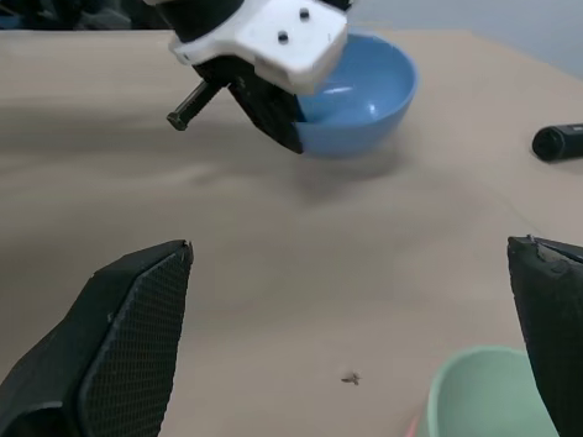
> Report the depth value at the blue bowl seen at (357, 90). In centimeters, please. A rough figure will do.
42 cm
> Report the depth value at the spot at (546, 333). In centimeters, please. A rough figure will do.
8 cm
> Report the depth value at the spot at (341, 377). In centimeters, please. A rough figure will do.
25 cm
